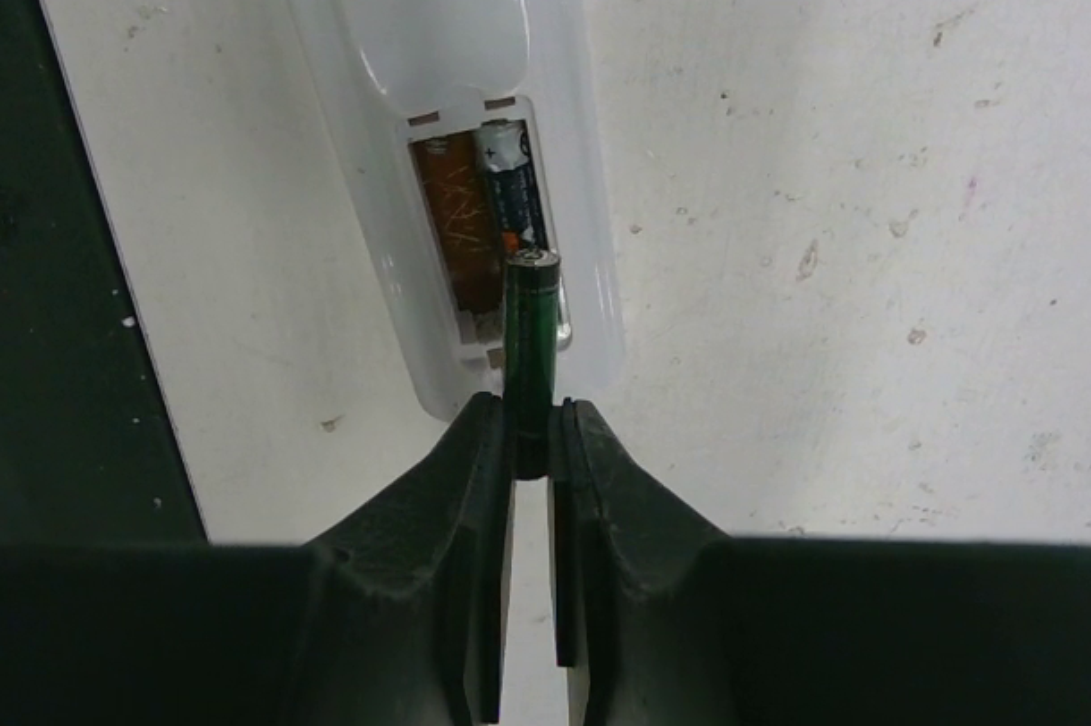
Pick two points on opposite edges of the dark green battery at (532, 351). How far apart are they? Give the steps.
Real size ≈ 4.2 cm
Opposite edges: (532, 249), (532, 478)
Apparent size = 478 - 249 = 229 px
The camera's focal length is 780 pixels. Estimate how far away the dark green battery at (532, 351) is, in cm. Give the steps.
Distance = focal length · real size / apparent size = 780 · 4.2 / 229 = 14.3 cm
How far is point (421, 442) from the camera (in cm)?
20.4
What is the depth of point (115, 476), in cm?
19.5
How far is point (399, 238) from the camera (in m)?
0.149
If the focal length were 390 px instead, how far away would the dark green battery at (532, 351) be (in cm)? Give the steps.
Distance = focal length · real size / apparent size = 390 · 4.2 / 229 = 7.2 cm
